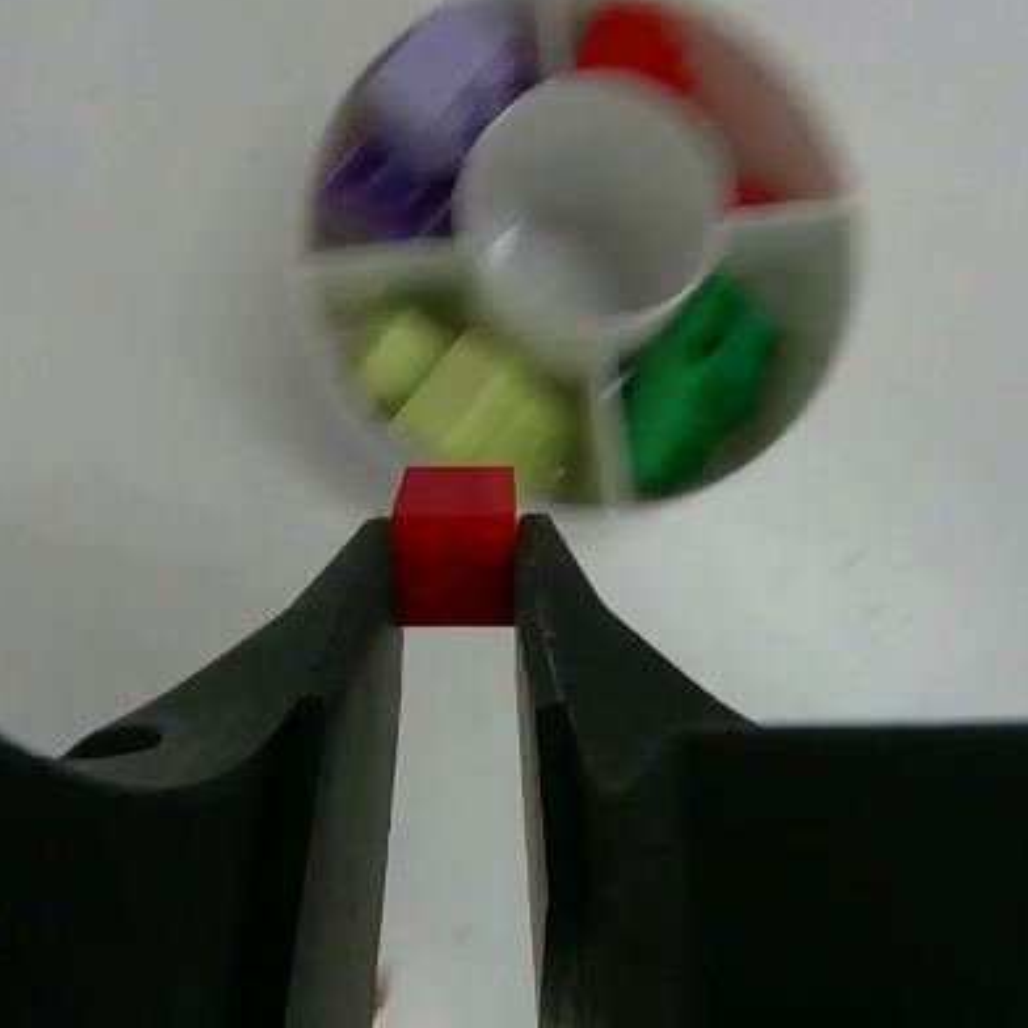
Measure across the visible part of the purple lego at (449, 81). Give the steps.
True size ≈ 4.3 cm
Edges: (394, 146), (505, 17)
Size in pixels = sqrt((505 - 394)^2 + (146 - 17)^2) = 170 px
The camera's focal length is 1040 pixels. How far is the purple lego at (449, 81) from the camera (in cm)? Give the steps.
Depth = focal length * true size / size in pixels = 1040 * 4.3 / 170 = 26.3 cm
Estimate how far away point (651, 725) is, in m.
0.077
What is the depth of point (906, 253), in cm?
36.7
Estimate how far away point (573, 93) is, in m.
0.249
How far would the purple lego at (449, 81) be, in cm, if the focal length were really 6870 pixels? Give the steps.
Depth = focal length * true size / size in pixels = 6870 * 4.3 / 170 = 173.8 cm
